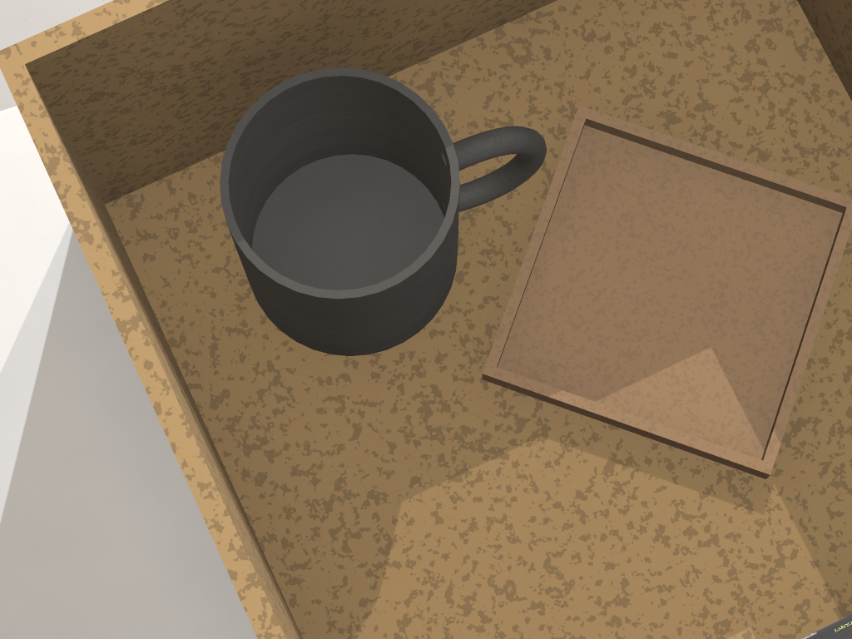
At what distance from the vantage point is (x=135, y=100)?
75.7 centimetres

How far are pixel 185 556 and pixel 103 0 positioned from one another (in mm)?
896

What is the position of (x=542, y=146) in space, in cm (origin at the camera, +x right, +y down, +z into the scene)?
(4.2, -6.3, 78.1)

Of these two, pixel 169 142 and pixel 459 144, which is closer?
pixel 459 144

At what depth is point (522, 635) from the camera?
2.658ft

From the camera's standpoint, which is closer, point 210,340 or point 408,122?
point 408,122

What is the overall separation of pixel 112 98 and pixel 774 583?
30.5cm

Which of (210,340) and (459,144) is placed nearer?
(459,144)

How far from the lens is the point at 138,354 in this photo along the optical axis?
66.4 cm

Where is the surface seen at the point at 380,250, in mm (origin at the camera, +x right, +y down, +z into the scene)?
(-18, -27, 838)

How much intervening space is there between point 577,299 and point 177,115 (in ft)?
0.559

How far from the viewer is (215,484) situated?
65.5cm

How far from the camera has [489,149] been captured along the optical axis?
762mm

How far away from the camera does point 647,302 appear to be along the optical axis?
0.834 meters

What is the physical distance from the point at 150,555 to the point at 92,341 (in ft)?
0.285

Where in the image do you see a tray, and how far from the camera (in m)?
(671,292), 0.835 m

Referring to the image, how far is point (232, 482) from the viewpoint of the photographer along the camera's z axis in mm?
823

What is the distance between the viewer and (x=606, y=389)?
2.713 feet
